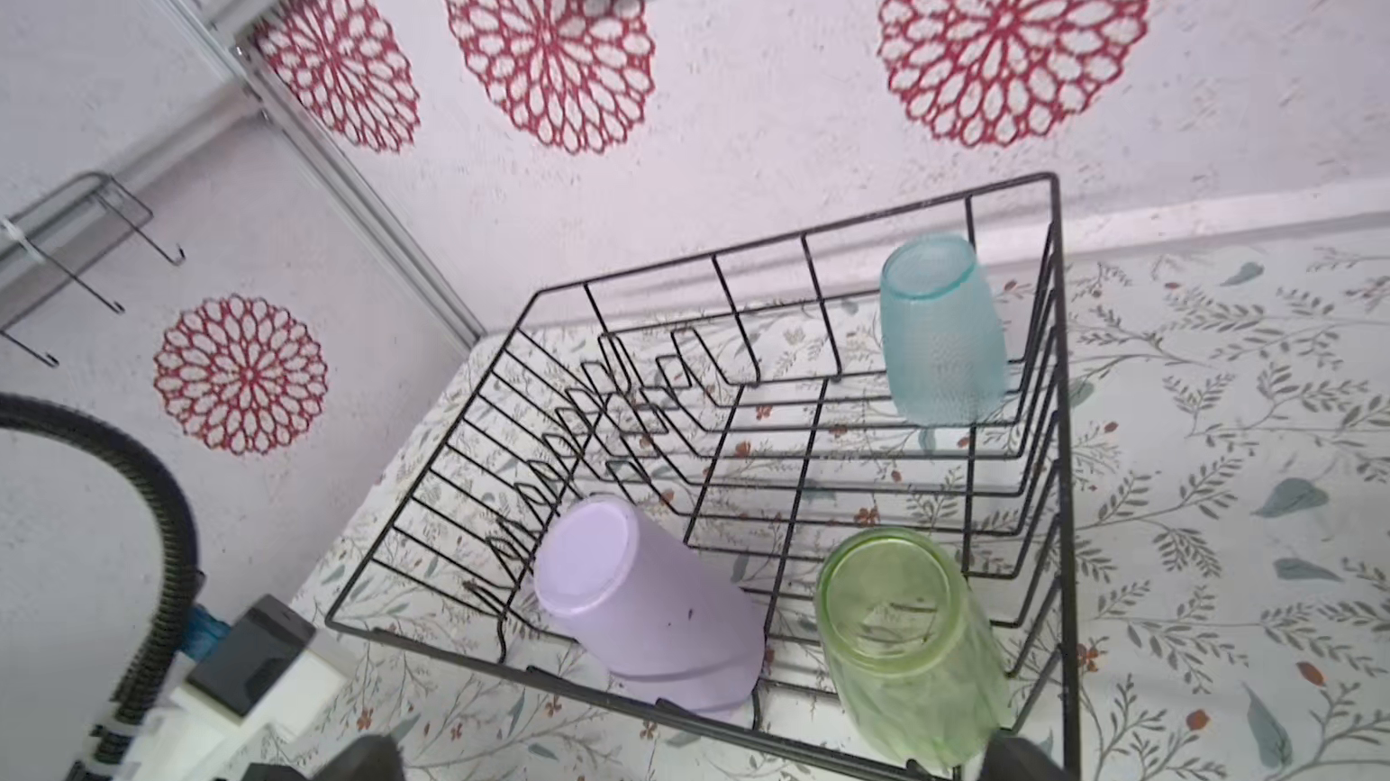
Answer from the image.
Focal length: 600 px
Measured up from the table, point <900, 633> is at 111 millimeters.
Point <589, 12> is 275 millimeters above the table.
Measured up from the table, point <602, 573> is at 154 millimeters.
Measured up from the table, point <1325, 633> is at 0 millimeters.
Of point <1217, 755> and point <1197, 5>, point <1197, 5> is higher.
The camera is 352 millimeters above the table.
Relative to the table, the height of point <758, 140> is 134 millimeters.
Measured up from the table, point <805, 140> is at 123 millimeters.
